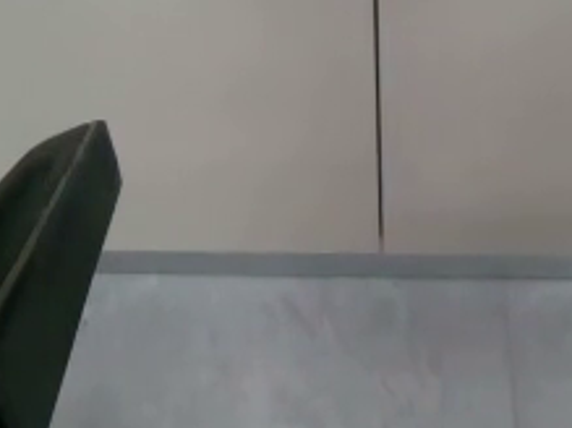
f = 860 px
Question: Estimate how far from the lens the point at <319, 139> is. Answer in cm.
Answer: 62.0

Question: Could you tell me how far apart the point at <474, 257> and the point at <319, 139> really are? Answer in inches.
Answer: 8.4

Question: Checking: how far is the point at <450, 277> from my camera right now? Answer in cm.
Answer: 80.1

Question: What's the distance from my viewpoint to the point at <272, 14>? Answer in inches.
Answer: 21.1

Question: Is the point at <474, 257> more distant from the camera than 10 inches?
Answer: yes

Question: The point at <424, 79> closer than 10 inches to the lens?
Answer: no

